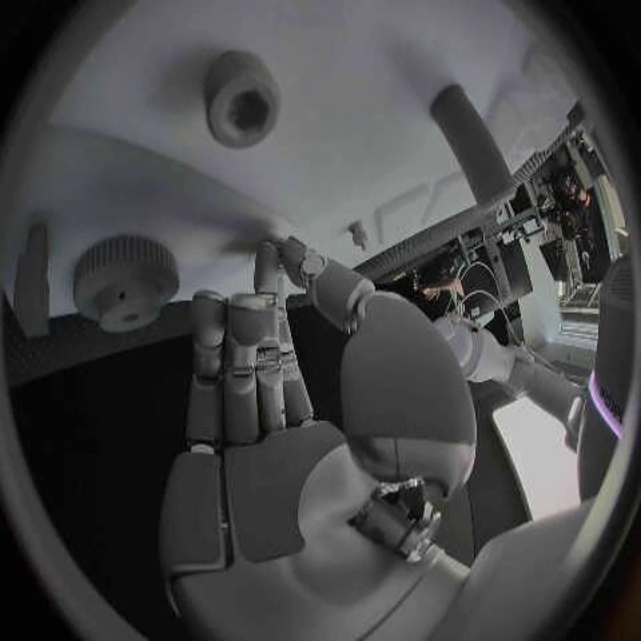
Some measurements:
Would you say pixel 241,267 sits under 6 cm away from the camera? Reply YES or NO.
NO.

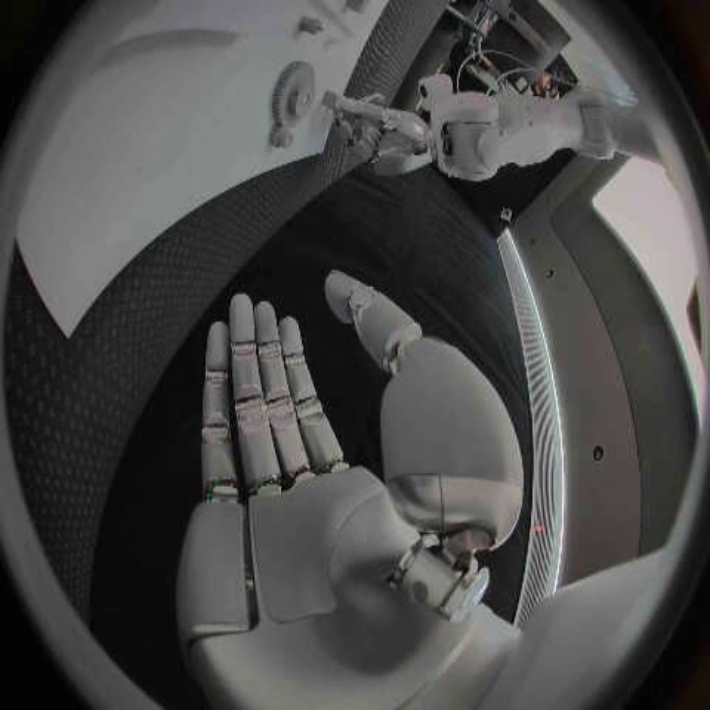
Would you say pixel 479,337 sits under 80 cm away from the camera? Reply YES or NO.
NO.

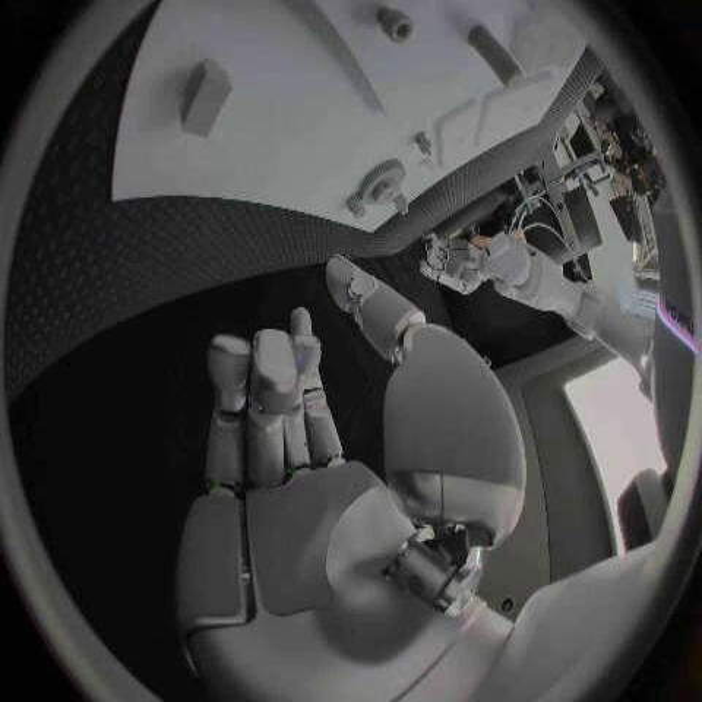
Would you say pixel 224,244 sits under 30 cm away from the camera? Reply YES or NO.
YES.

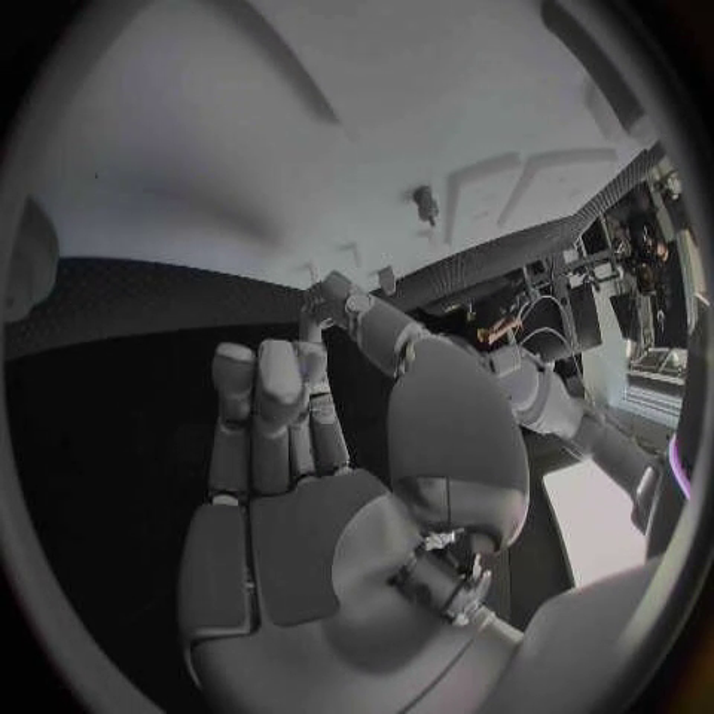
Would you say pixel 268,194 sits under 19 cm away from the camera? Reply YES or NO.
YES.

